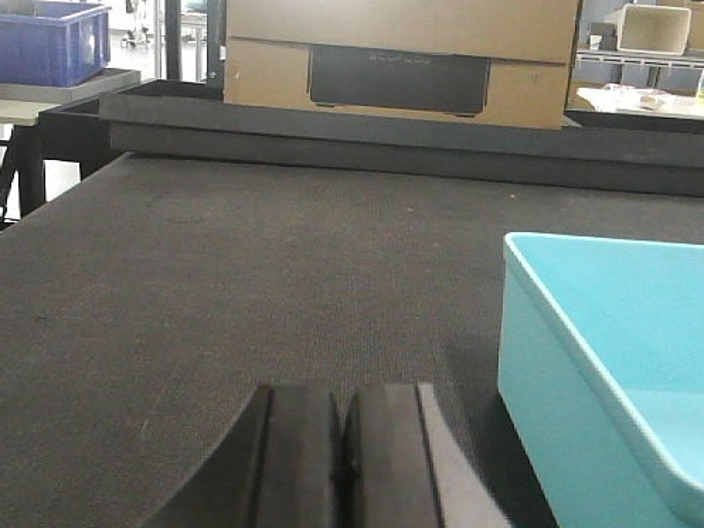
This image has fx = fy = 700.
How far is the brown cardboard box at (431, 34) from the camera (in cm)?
93.6
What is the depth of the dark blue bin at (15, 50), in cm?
136.9
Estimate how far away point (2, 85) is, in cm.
143.0
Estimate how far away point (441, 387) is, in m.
0.454
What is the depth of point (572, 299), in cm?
44.4
